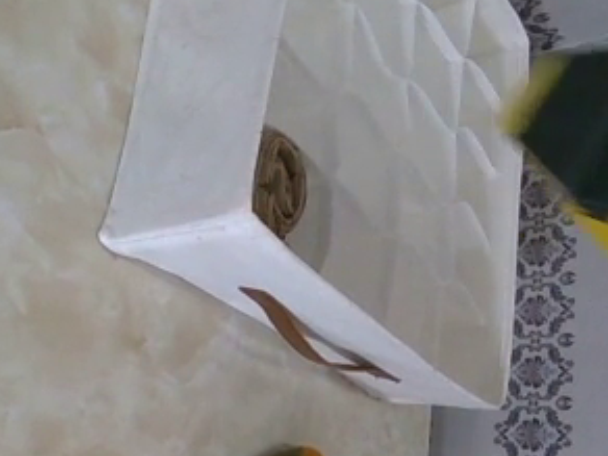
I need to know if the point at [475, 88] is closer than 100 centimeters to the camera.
yep
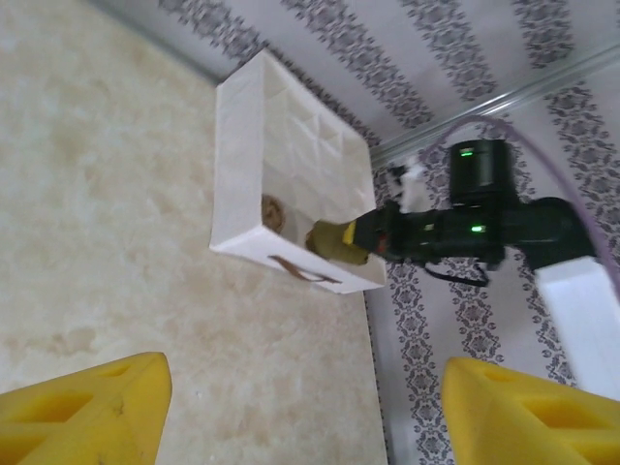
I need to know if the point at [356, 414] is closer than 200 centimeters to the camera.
yep
